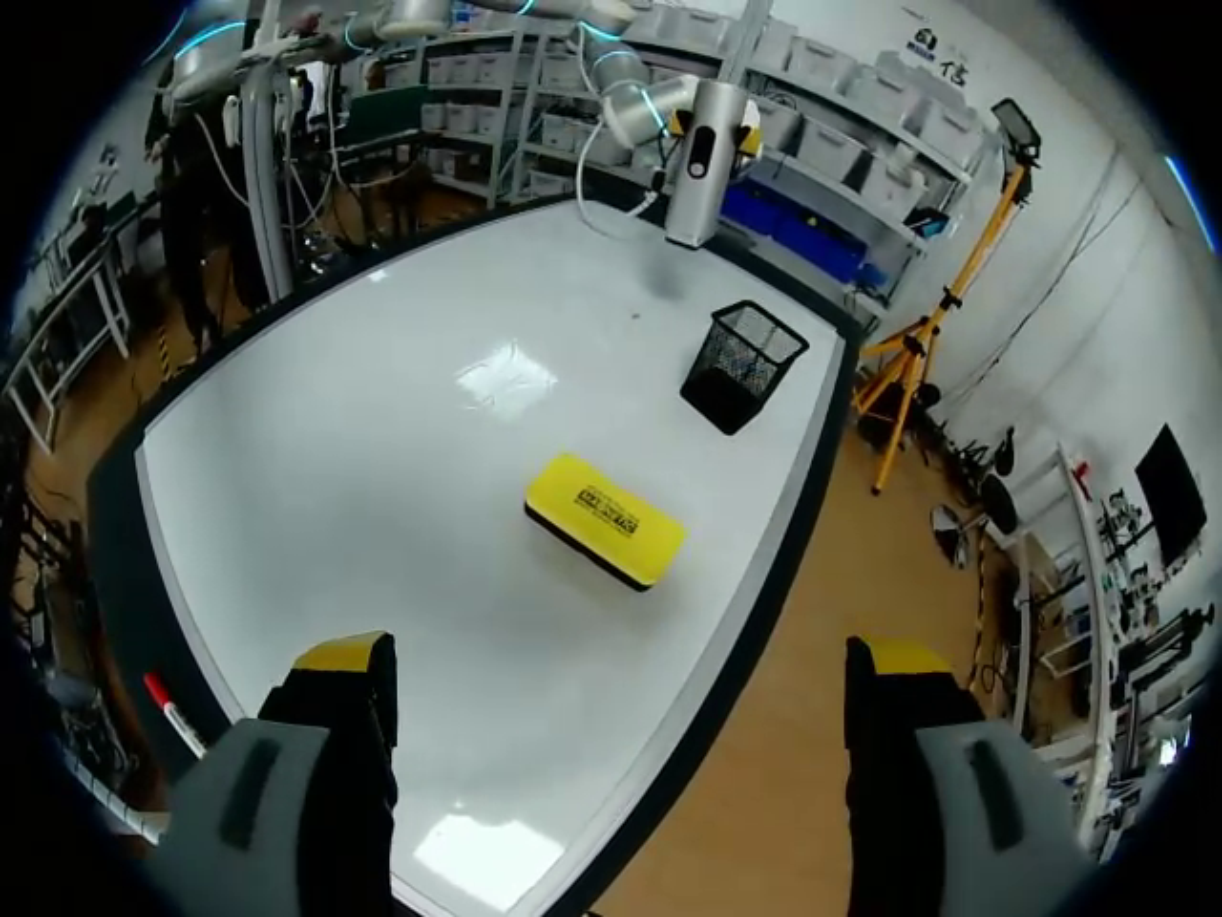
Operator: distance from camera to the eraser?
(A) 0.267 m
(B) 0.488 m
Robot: A
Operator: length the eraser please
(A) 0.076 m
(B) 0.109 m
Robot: B
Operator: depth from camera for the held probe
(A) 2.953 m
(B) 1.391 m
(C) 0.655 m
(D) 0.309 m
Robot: D
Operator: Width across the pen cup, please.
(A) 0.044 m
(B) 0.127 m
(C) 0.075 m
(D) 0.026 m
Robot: C
